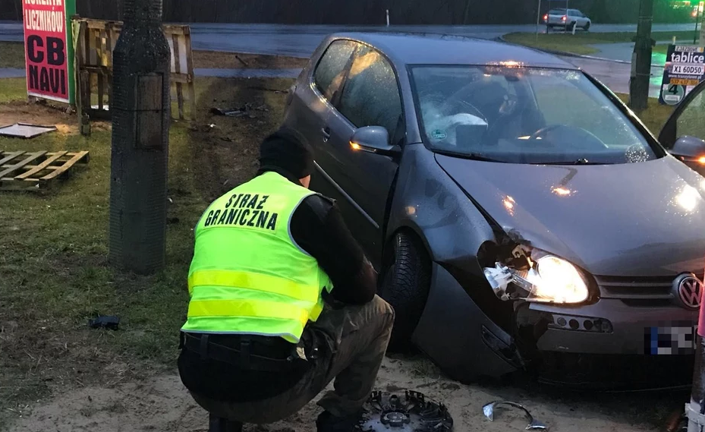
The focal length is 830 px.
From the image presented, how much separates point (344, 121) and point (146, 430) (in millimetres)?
2619

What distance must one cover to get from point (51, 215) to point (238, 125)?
466 cm

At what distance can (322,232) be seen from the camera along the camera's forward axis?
2.76 m

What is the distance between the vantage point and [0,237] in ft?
19.3

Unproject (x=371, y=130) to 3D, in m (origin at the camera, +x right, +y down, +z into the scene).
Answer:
(0.11, -0.49, 4.69)

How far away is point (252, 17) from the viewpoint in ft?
129

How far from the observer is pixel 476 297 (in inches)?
149

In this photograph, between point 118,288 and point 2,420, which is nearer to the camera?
point 2,420

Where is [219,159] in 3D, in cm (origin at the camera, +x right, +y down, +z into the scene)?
(-143, -60, 890)

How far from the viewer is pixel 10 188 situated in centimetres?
714

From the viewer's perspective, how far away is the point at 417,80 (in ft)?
16.6

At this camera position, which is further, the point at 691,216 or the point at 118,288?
the point at 118,288

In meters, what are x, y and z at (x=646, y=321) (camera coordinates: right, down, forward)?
(1.27, 0.46, 3.57)

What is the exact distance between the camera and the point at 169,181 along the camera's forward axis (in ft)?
25.8

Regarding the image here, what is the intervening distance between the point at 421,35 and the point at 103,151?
4.34 metres

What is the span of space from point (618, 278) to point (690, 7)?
2242 inches

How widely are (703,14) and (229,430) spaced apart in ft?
43.0

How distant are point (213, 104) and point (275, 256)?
1009cm

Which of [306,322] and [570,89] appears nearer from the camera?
[306,322]

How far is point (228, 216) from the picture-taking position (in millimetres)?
2874

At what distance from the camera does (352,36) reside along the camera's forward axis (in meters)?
6.16

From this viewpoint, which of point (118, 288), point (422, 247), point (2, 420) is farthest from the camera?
point (118, 288)

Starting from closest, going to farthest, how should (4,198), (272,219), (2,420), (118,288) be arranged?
1. (272,219)
2. (2,420)
3. (118,288)
4. (4,198)
